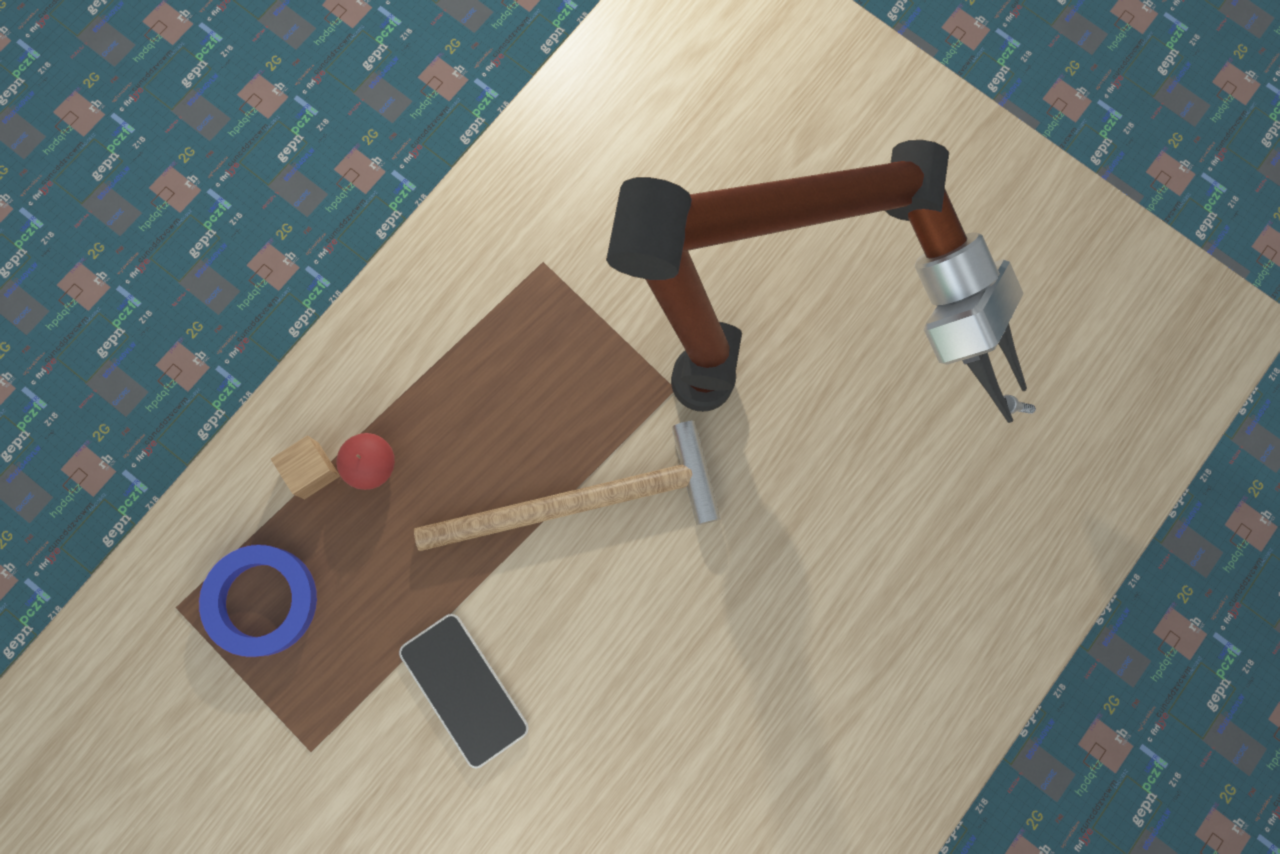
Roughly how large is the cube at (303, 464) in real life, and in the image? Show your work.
Real size ≈ 5.4 cm
Edges: (291, 445), (319, 489)
Size in the image = √((319 − 291)² + (489 − 445)²) = 52 px
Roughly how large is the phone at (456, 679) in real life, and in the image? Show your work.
Real size ≈ 14.8 cm
Edges: (424, 630), (502, 750)
Size in the image = √((502 − 424)² + (750 − 630)²) = 143 px
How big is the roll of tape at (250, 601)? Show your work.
Real size ≈ 12.0 cm
Edges: (199, 601), (316, 601)
Size in the image = 316 − 199 = 117 px
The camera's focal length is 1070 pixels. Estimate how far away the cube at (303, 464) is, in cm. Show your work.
Distance from the camera = focal length × real size / size in the image = 1070 × 5.4 / 52 = 111.1 cm
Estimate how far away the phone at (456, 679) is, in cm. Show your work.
Distance from the camera = focal length × real size / size in the image = 1070 × 14.8 / 143 = 110.7 cm
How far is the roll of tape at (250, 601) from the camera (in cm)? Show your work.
Distance from the camera = focal length × real size / size in the image = 1070 × 12.0 / 117 = 109.7 cm
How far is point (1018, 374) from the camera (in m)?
1.072
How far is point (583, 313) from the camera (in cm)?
119.9
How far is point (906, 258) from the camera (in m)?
1.225
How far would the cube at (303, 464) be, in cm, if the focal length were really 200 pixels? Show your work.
Distance from the camera = focal length × real size / size in the image = 200 × 5.4 / 52 = 20.8 cm
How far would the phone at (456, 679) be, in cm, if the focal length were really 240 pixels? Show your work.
Distance from the camera = focal length × real size / size in the image = 240 × 14.8 / 143 = 24.8 cm
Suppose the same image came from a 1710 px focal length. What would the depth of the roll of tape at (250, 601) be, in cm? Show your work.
Distance from the camera = focal length × real size / size in the image = 1710 × 12.0 / 117 = 175.4 cm
